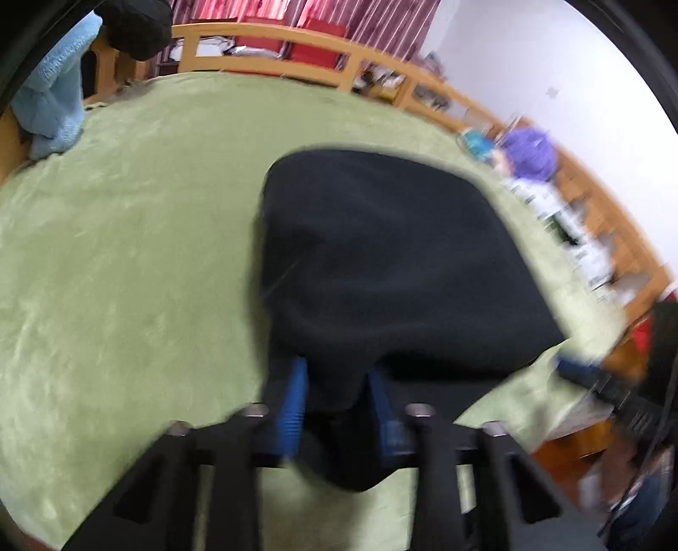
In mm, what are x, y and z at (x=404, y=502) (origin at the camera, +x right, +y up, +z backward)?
(46, -140, -131)

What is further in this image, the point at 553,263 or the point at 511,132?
the point at 511,132

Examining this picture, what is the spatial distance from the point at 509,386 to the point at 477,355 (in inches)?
4.81

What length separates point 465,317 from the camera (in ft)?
0.51

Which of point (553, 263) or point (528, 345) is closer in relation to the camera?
point (528, 345)

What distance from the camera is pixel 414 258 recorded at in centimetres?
17.0

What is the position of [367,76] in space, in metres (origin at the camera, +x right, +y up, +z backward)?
(0.228, 1.601, -1.400)

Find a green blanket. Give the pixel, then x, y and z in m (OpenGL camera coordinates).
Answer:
(127, 253), at (-0.180, 0.036, -0.170)

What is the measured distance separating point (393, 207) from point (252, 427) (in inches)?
7.06

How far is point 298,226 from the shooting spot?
6.06 inches

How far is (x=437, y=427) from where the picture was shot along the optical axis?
0.07 m

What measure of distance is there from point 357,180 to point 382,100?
1825 millimetres

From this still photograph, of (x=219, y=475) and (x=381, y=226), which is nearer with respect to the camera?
(x=219, y=475)

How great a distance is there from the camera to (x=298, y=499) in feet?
0.38

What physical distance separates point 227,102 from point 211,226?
51.2 cm

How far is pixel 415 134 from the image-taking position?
2.508 ft

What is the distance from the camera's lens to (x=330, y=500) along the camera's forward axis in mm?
121

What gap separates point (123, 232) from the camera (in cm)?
18.1
